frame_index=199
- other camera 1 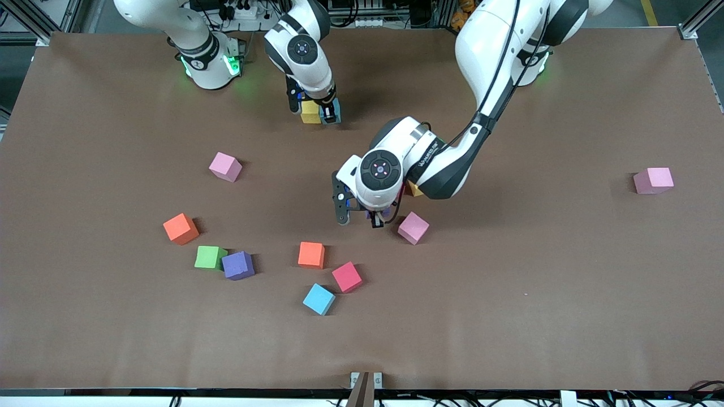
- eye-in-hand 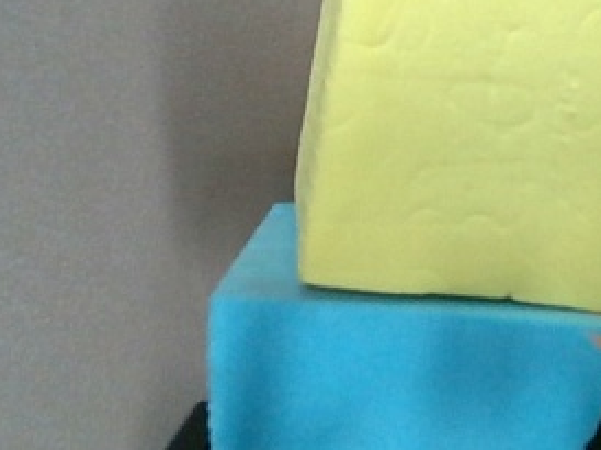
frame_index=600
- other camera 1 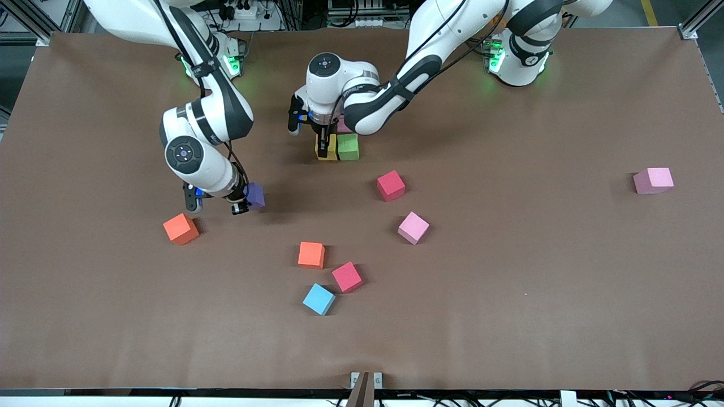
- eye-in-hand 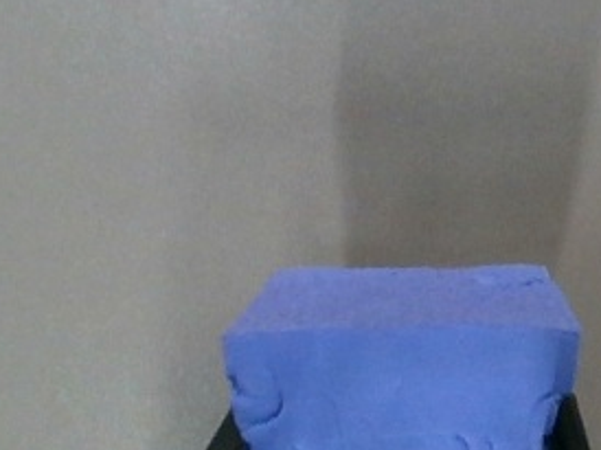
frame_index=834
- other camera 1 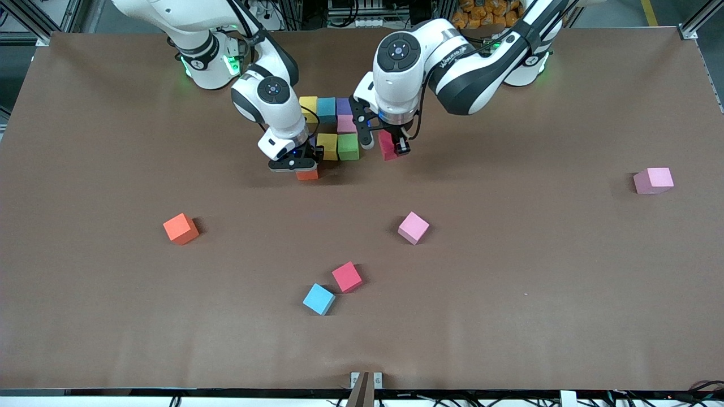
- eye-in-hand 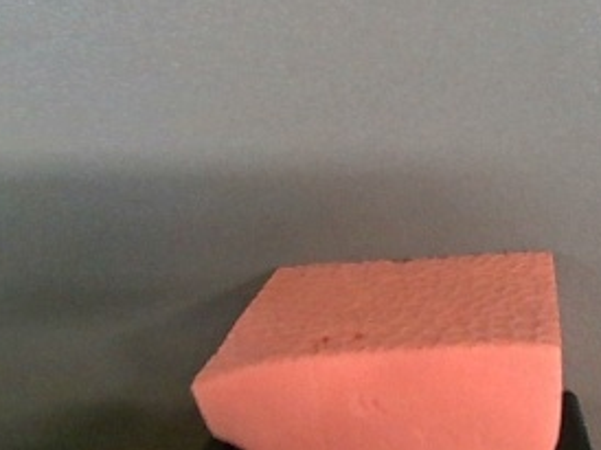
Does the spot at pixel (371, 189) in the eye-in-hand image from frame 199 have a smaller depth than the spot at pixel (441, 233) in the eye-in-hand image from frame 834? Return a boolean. true
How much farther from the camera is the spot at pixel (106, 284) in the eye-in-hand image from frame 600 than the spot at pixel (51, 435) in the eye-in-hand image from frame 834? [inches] 1.8
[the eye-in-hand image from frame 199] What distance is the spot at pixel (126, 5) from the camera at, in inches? 6.7
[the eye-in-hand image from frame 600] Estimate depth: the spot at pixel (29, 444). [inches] 10.5
